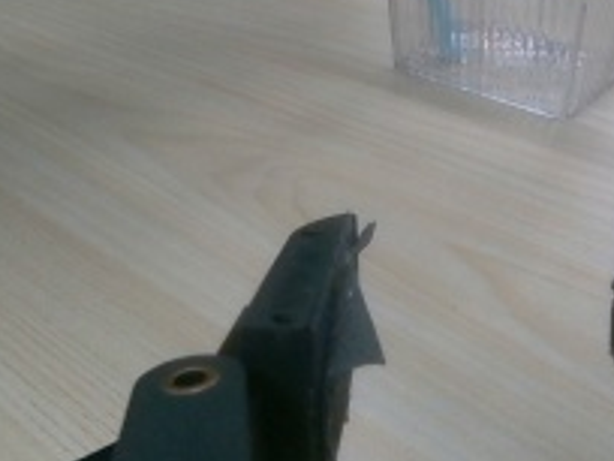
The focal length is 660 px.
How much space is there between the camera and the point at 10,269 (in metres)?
0.23

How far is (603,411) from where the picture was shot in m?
0.16

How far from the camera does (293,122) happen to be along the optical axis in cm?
29.0

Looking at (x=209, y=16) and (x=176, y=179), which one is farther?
(x=209, y=16)

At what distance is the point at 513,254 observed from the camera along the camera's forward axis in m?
0.21

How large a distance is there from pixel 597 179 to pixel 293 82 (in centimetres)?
15.3

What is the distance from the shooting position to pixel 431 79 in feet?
1.01

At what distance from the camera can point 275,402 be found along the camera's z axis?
0.07 meters

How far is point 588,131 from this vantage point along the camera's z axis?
0.853 ft

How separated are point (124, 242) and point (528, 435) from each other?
149 millimetres

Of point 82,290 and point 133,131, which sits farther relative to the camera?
point 133,131

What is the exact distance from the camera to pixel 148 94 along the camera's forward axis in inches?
12.69

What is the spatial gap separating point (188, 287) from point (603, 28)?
193mm

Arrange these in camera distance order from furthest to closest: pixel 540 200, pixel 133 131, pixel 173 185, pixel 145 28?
pixel 145 28 → pixel 133 131 → pixel 173 185 → pixel 540 200

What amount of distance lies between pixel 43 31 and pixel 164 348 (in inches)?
10.39

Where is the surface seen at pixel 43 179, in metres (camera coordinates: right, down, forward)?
(-0.099, -0.020, 0.273)

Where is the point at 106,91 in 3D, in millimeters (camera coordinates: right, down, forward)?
(-92, -65, 327)

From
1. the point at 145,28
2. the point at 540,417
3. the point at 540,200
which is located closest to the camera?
the point at 540,417

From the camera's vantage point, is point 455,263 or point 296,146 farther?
point 296,146

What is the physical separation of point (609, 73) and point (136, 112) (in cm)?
21.5

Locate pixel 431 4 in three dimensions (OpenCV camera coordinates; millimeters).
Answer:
(56, -100, 284)

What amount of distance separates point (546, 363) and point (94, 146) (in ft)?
0.67

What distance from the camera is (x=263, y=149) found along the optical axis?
27.5 cm
